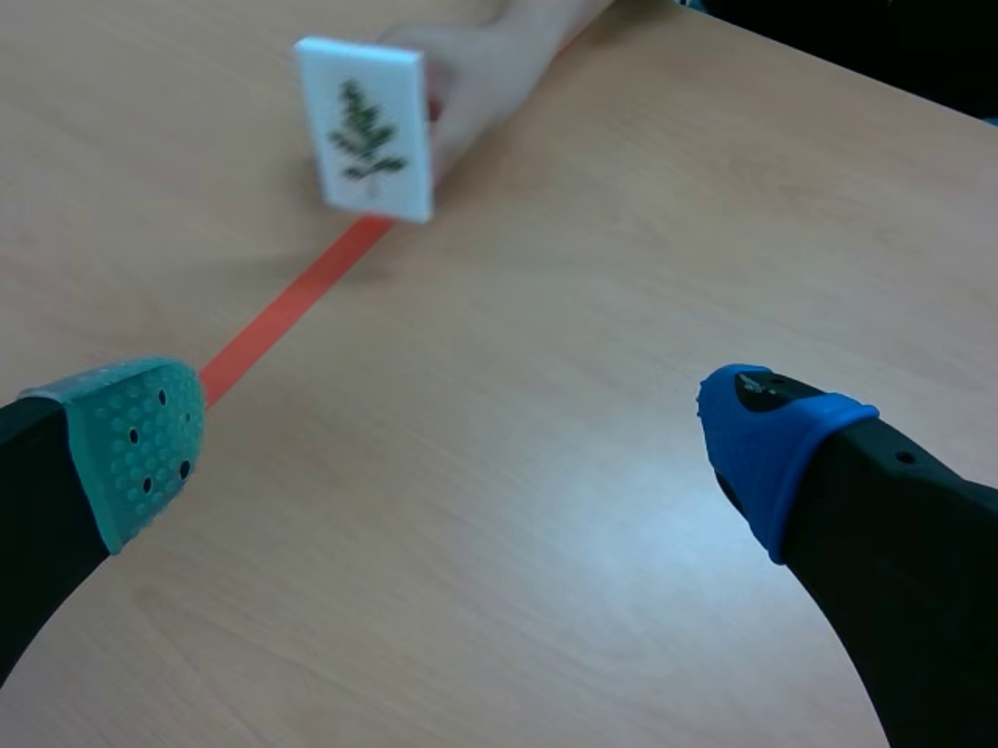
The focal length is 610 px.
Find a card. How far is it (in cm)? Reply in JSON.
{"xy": [365, 89], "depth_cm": 29.1}
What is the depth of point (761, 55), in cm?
53.0
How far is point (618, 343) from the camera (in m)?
0.362
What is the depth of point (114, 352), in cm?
32.6
